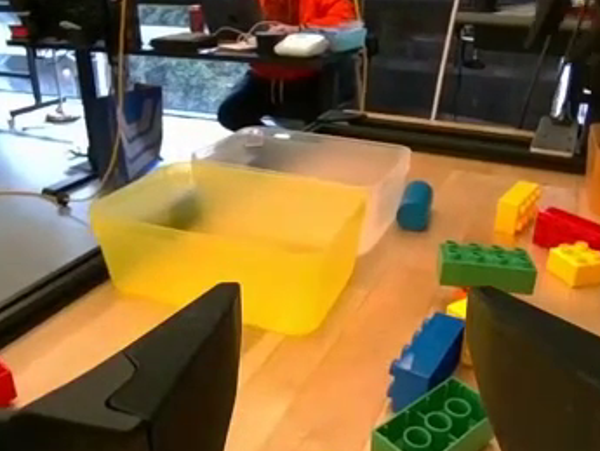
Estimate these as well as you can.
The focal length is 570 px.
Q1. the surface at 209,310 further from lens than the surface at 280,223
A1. No

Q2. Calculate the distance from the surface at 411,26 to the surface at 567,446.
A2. 341cm

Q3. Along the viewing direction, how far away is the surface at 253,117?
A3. 301cm

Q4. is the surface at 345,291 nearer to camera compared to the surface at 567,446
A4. No

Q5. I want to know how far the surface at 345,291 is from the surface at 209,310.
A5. 35cm

